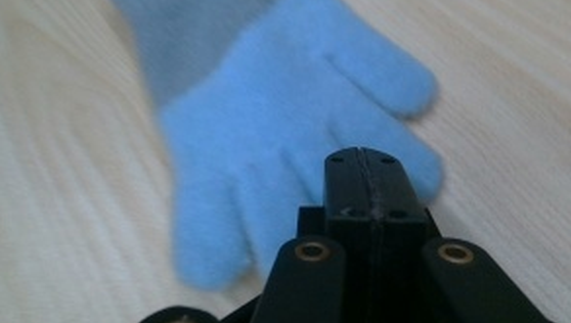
point column 294, row 116/point column 337, row 286 farther from lens	Point column 294, row 116
proximity winner point column 75, row 134 vs point column 532, row 171	Point column 532, row 171
closer: point column 566, row 126 or point column 96, row 89	Point column 566, row 126
3D dist point column 96, row 89 to point column 180, row 22	0.037 meters
point column 180, row 22 depth estimate	0.152 meters
estimated 3D distance, point column 337, row 286 to point column 294, row 116	0.064 meters
